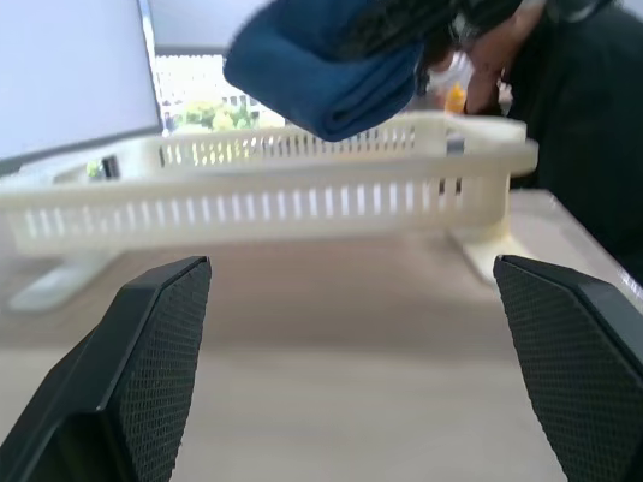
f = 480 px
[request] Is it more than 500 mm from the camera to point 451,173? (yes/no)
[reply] No.
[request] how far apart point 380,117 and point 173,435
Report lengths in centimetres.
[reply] Around 18.0 cm.
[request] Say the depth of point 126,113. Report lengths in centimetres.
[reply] Around 120.6 cm.
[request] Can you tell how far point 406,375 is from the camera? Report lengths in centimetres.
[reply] Around 23.4 cm.
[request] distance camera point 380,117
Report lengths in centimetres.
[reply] Around 22.4 cm.
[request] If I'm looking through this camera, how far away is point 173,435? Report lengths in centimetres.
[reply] Around 7.7 cm.
